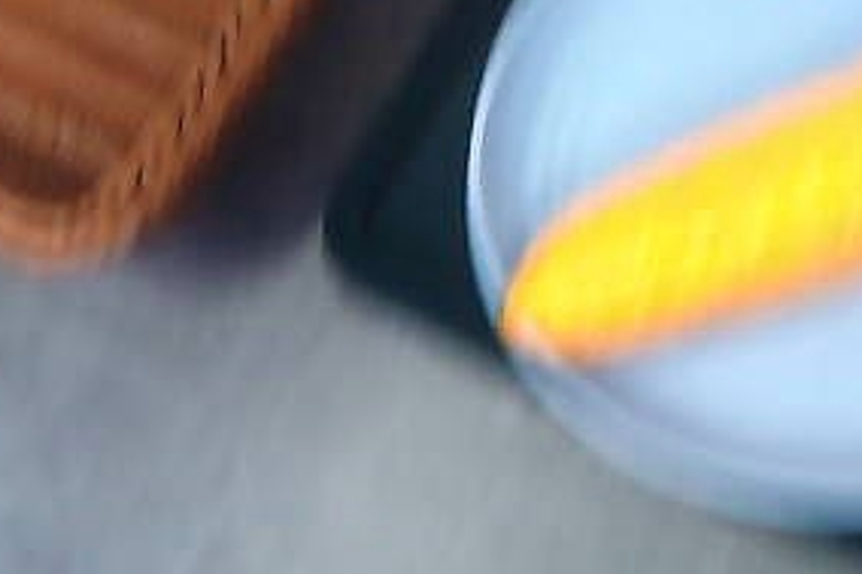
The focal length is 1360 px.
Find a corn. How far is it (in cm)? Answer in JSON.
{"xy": [860, 174], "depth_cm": 33.1}
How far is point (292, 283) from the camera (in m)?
0.426
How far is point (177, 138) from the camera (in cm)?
38.2
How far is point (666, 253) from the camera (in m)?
0.339
